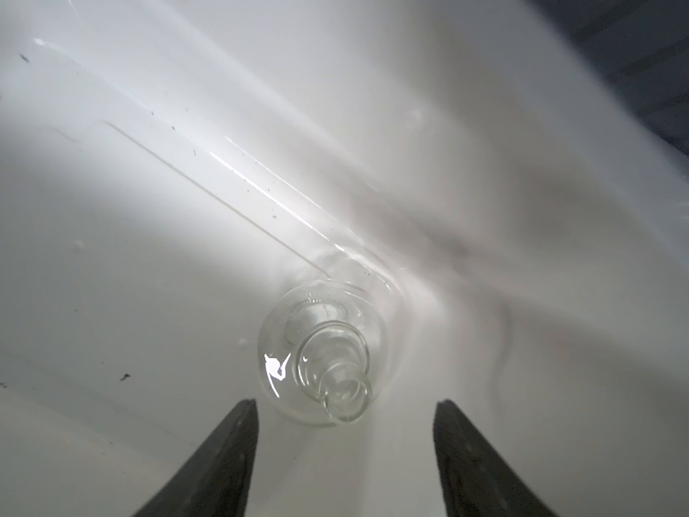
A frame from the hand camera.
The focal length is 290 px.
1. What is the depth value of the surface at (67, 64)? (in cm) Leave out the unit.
16.9
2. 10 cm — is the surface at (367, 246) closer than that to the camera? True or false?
False
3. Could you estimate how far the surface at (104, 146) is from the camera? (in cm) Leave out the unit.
17.7
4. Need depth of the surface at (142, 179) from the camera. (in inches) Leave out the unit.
7.2
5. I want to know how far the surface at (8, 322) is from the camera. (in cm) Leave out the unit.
17.4
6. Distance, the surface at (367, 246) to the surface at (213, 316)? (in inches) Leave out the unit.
4.5
